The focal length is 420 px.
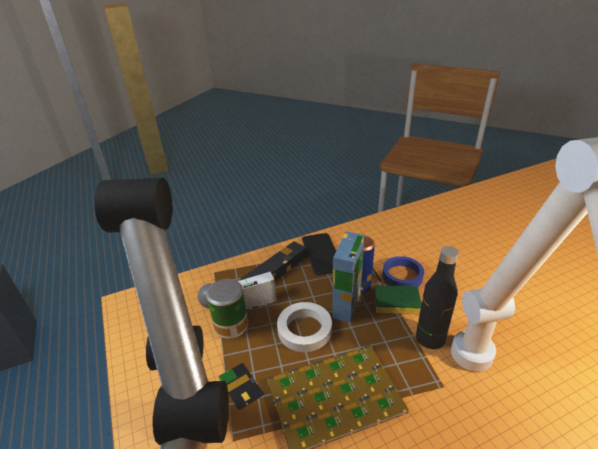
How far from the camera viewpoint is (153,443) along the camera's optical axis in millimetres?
708

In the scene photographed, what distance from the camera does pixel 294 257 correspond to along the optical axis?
1041 mm

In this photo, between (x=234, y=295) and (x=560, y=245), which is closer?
(x=234, y=295)

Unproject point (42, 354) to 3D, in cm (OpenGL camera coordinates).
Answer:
(-109.4, -55.4, -177.7)

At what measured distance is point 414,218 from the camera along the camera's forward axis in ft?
3.973

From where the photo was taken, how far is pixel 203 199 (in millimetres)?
2751

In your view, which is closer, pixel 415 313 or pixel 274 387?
pixel 274 387

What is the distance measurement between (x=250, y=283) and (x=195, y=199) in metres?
1.954

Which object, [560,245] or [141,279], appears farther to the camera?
[560,245]

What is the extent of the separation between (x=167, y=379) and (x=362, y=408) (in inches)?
16.14

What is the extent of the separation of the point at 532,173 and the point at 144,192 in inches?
52.87

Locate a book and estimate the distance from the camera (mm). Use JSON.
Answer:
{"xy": [334, 398], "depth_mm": 749}

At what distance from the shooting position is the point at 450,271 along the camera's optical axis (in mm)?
738

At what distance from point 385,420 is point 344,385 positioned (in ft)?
0.300

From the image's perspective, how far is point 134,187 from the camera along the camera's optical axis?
0.474 meters

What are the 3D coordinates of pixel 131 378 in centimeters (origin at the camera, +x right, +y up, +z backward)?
(-32.8, -30.0, -81.3)

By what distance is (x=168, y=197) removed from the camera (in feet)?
1.693

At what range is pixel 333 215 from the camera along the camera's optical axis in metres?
2.544

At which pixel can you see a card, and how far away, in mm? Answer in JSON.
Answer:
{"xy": [241, 386], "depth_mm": 786}

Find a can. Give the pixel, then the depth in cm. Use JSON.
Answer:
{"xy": [227, 308], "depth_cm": 82.4}
